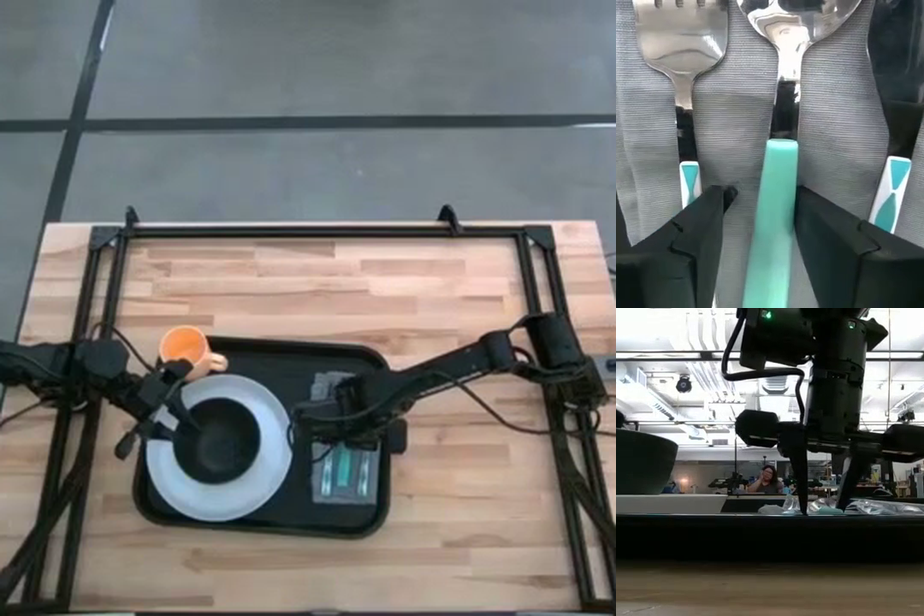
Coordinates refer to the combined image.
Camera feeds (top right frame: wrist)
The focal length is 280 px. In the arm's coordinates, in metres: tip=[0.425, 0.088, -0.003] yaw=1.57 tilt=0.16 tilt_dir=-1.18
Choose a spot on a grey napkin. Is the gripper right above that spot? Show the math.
Grey napkin: at (732, 120)
Going straight down, the gripper lands at: (764, 202)
Offset right in the picture ≈ -0.013 m
Offset up in the picture ≈ 0.033 m
Picture right, in the arm's axes = (cos(yaw), sin(yaw)) = (cos(1.57), sin(1.57)) = (0.001, 1.000)
Picture up, in the arm's axes = (-sin(yaw), cos(yaw)) = (-1.000, 0.001)
Move = offset right · picture right + offset up · picture up = -0.013 · (0.001, 1.000) + 0.033 · (-1.000, 0.001) = (-0.033, -0.013) m
Target = tip + move = (0.425, 0.088) + (-0.033, -0.013) = (0.392, 0.075) m
Distance to move = √((-0.033)² + (-0.013)²) = 0.035 m
Lined up (within 0.02 m)? 0.035 ≥ 0.02, so no
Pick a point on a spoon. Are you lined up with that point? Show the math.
Spoon: at (780, 172)
Going straight down, the gripper lands at: (764, 202)
Offset right in the picture ≈ 0.004 m
Offset up in the picture ≈ 0.018 m
Picture right, in the arm's axes = (cos(yaw), sin(yaw)) = (cos(1.57), sin(1.57)) = (0.001, 1.000)
Picture up, in the arm's axes = (-sin(yaw), cos(yaw)) = (-1.000, 0.001)
Move = offset right · picture right + offset up · picture up = 0.004 · (0.001, 1.000) + 0.018 · (-1.000, 0.001) = (-0.018, 0.004) m
Target = tip + move = (0.425, 0.088) + (-0.018, 0.004) = (0.407, 0.092) m
Distance to move = √((-0.018)² + 0.004²) = 0.018 m
Lined up (within 0.02 m)? 0.018 < 0.02, so yes
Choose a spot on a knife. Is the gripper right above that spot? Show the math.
Knife: at (895, 181)
Going straight down, the gripper lands at: (764, 202)
Offset right in the picture ≈ 0.043 m
Offset up in the picture ≈ 0.017 m
Picture right, in the arm's axes = (cos(yaw), sin(yaw)) = (cos(1.57), sin(1.57)) = (0.001, 1.000)
Picture up, in the arm's axes = (-sin(yaw), cos(yaw)) = (-1.000, 0.001)
Move = offset right · picture right + offset up · picture up = 0.043 · (0.001, 1.000) + 0.017 · (-1.000, 0.001) = (-0.017, 0.043) m
Target = tip + move = (0.425, 0.088) + (-0.017, 0.043) = (0.408, 0.131) m
Distance to move = √((-0.017)² + 0.043²) = 0.046 m
Lined up (within 0.02 m)? 0.046 ≥ 0.02, so no
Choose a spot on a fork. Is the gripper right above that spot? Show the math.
Fork: at (681, 43)
Going straight down, the gripper lands at: (764, 202)
Offset right in the picture ≈ -0.029 m
Offset up in the picture ≈ 0.058 m
Picture right, in the arm's axes = (cos(yaw), sin(yaw)) = (cos(1.57), sin(1.57)) = (0.001, 1.000)
Picture up, in the arm's axes = (-sin(yaw), cos(yaw)) = (-1.000, 0.001)
Move = offset right · picture right + offset up · picture up = -0.029 · (0.001, 1.000) + 0.058 · (-1.000, 0.001) = (-0.058, -0.029) m
Target = tip + move = (0.425, 0.088) + (-0.058, -0.029) = (0.367, 0.059) m
Distance to move = √((-0.058)² + (-0.029)²) = 0.065 m
Lined up (within 0.02 m)? 0.065 ≥ 0.02, so no
